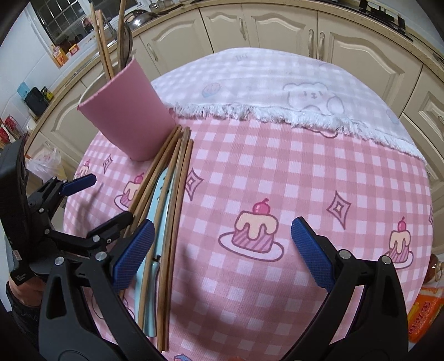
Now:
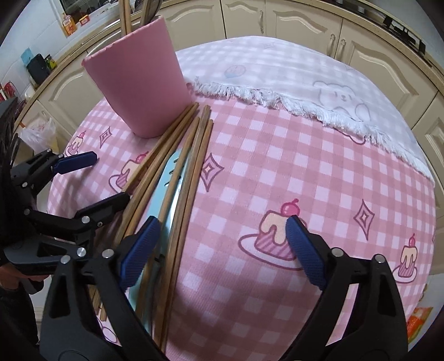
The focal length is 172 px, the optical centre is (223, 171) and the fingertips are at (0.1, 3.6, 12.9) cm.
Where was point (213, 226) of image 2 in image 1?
[197, 228]
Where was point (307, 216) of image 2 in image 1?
[277, 212]
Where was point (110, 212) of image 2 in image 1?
[116, 230]
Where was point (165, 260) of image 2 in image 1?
[161, 260]
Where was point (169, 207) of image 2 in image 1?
[161, 217]
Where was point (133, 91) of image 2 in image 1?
[122, 126]
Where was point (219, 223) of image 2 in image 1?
[202, 225]
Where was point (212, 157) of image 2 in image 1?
[193, 171]
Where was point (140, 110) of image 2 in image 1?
[131, 139]
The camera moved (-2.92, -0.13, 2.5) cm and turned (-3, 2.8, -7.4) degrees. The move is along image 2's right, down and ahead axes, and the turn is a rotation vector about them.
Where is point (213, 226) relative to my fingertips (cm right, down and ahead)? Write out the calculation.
Match in image 1: (197, 228)
Lens distortion: small
Without the rotation = (197, 228) rotated by (3, -2.8, 7.4) degrees = (182, 214)
Parallax in x = 182 - 213 = -31 px
Pixels from centre = 182 - 223 = -41 px
Depth = (focal length * move right - pixels from centre * move ahead) / parallax = (172 * (-2.92) - (-41) * 2.5) / (-31) = (-502.24 - (-102.5)) / (-31) = -399.74 / (-31) = 12.9 cm
Right of the camera: about -0.8 cm
Down from the camera: about 4.3 cm
Offset = (right, down, depth) - fingertips = (-0.8, 4.3, 12.9) - (0.1, 3.6, 12.9) = (-0.9, 0.7, 0.0) cm
Is that point where the fingertips would close? yes
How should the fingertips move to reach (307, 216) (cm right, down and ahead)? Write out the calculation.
Match in image 1: (277, 212)
Lens distortion: too large to triangulate
Depth by eye: about 11.7 cm
Right of the camera: about 6.4 cm
Down from the camera: about 3.4 cm
Offset = (right, down, depth) - fingertips = (6.4, 3.4, 11.7) - (0.1, 3.6, 12.9) = (6.3, -0.2, -1.2) cm
Is that point where the fingertips would close? no
